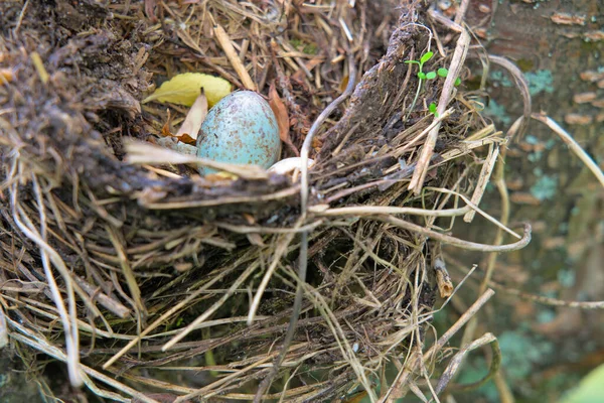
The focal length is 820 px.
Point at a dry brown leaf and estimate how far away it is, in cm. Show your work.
Location: (281, 118)
Edge pixels: (271, 83), (296, 155)
Span in the image = sqrt((296 - 271)**2 + (155 - 83)**2) = 76 px
True span ~ 2.1 cm
Depth = focal length * true span / span in the image = 820 * 2.1 / 76 = 22.7 cm
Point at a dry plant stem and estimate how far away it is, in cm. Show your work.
Location: (503, 220)
Edge pixels: (467, 343), (519, 117)
Span in the image = sqrt((519 - 467)**2 + (343 - 117)**2) = 232 px
True span ~ 6.7 cm
Depth = focal length * true span / span in the image = 820 * 6.7 / 232 = 23.7 cm
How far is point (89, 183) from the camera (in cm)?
17.7
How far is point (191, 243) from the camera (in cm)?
18.2
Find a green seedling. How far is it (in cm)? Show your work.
Location: (428, 77)
Edge pixels: (430, 51), (430, 111)
Span in the image = 111 - 51 = 60 px
True span ~ 1.5 cm
Depth = focal length * true span / span in the image = 820 * 1.5 / 60 = 20.5 cm
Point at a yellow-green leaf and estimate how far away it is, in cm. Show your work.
Location: (190, 89)
Edge pixels: (143, 100), (230, 85)
Span in the image = sqrt((230 - 143)**2 + (100 - 85)**2) = 88 px
True span ~ 2.4 cm
Depth = focal length * true span / span in the image = 820 * 2.4 / 88 = 22.4 cm
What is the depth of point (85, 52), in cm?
19.2
